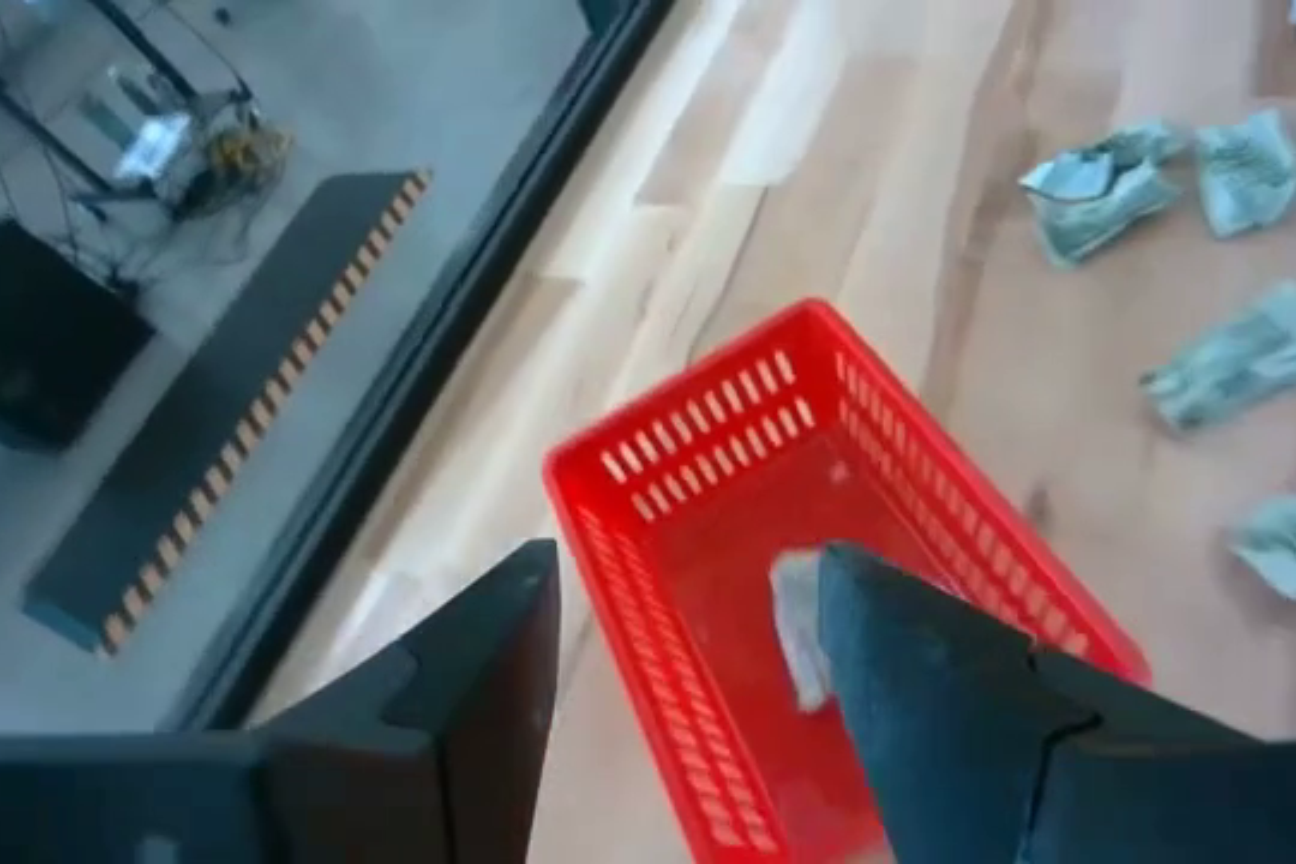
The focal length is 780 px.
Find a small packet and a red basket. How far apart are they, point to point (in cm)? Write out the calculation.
Small packet: at (1278, 349), depth ≈ 24.3 cm
Red basket: at (776, 454), depth ≈ 29.4 cm
Offset across the image ≈ 15.3 cm
Depth offset = 29.4 − 24.3 = 5.1 cm
Distance = √(offset across the image² + depth offset²) = √(15.3² + 5.1²) = 16.1 cm
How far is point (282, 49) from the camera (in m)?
3.220
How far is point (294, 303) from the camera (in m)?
2.143
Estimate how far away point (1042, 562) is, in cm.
18.9
